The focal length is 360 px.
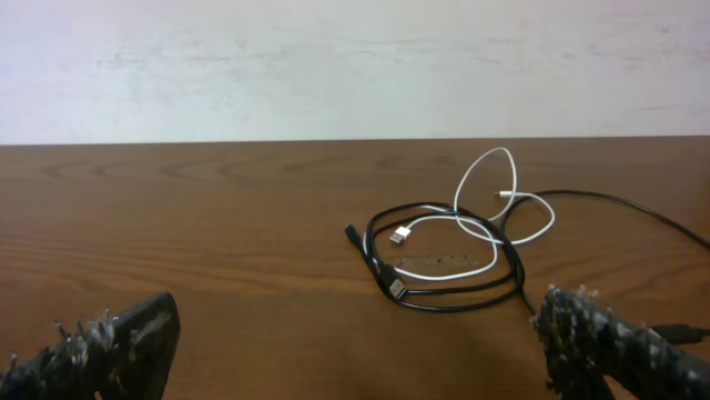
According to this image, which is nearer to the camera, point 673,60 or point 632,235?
point 632,235

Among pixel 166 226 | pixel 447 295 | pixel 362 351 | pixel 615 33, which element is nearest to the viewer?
pixel 362 351

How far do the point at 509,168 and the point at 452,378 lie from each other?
34.3 cm

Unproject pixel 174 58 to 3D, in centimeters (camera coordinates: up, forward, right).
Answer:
(21.8, 55.6, -27.6)

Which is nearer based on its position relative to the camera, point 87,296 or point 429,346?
point 429,346

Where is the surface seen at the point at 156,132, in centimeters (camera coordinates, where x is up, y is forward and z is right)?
(11.5, 62.7, -34.1)

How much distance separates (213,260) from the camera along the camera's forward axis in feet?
1.20

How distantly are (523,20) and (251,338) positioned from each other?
533 millimetres

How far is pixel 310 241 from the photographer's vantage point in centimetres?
38.7

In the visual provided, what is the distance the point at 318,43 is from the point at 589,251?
437 mm

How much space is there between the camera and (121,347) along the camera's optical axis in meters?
0.07

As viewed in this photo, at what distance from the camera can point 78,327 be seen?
11.89 inches

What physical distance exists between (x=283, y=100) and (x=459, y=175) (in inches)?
11.79

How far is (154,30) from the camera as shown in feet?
1.76

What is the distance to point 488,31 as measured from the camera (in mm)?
515

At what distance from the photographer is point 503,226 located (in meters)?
0.40

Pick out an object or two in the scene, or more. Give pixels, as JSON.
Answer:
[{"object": "thin black cable", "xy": [516, 267]}]

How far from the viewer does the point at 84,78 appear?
58.5 cm
